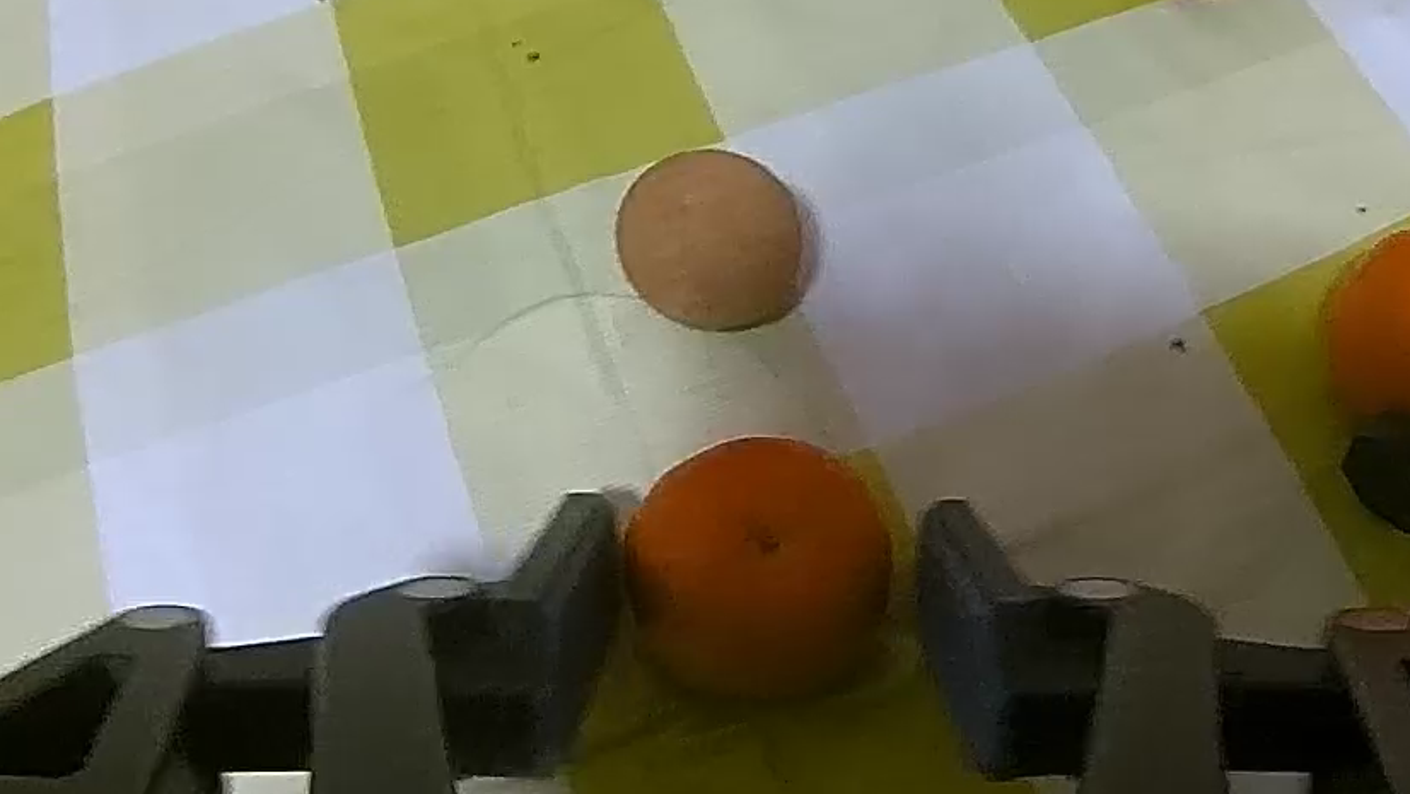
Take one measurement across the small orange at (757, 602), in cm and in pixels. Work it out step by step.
True size ≈ 3.1 cm
Endpoints: (757, 437), (757, 699)
Apparent size = 699 - 437 = 262 px
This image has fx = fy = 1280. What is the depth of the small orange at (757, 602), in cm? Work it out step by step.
Depth = focal length · true size / apparent size = 1280 · 3.1 / 262 = 15.1 cm
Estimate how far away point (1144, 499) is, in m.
0.175
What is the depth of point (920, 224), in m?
0.198
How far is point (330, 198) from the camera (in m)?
0.198
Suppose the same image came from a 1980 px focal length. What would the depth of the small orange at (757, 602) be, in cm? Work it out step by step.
Depth = focal length · true size / apparent size = 1980 · 3.1 / 262 = 23.4 cm
